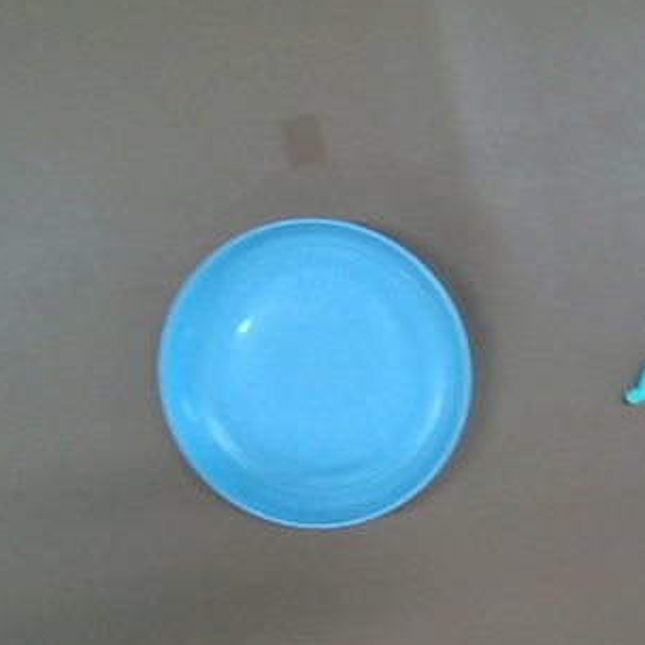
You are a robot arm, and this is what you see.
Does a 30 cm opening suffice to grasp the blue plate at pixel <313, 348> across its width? yes
